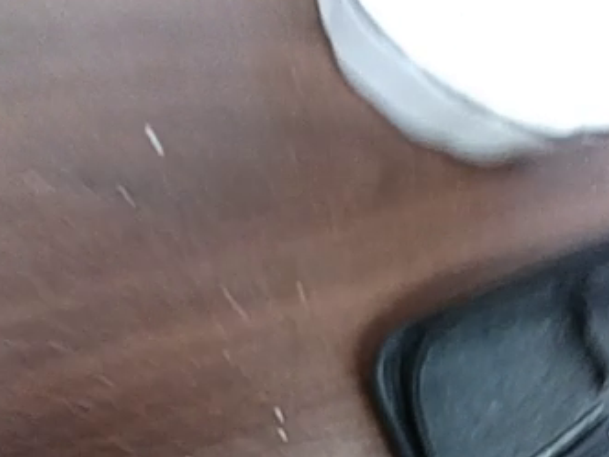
Euclidean distance the surface at (x=125, y=428) to the surface at (x=213, y=312): 0.042m
Euclidean distance the surface at (x=314, y=303) to the surface at (x=173, y=285): 0.043m
Euclidean distance the surface at (x=411, y=178) to the surface at (x=608, y=355): 0.095m
the surface at (x=173, y=285) depth: 0.179m
the surface at (x=213, y=312) z distance from camera: 0.179m
